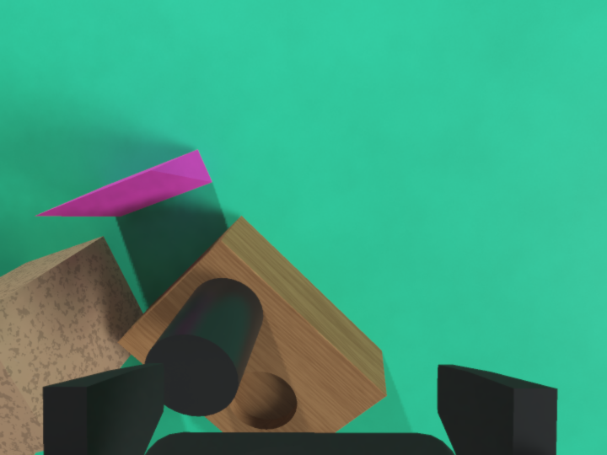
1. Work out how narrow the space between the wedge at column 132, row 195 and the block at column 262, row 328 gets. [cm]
2.7 centimeters
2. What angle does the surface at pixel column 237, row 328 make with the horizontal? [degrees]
90°
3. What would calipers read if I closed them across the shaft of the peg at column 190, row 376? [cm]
4.3 centimeters
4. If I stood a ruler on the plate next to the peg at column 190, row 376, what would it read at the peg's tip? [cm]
5.7 centimeters
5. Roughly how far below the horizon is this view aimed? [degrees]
71°
